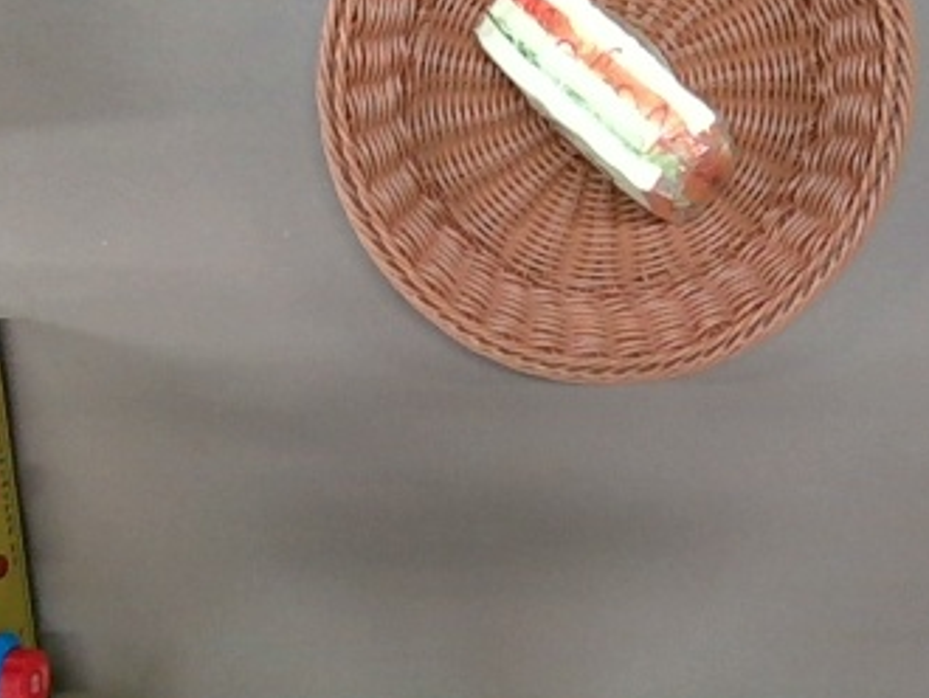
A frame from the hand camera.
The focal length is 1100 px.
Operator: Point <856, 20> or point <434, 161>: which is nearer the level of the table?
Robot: Point <434, 161>.
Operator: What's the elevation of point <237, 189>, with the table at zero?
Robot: Roughly 0.0cm.
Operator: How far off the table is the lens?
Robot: Roughly 62.1cm.
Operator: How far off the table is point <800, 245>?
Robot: Roughly 3.9cm.
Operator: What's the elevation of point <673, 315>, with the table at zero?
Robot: Roughly 3.2cm.
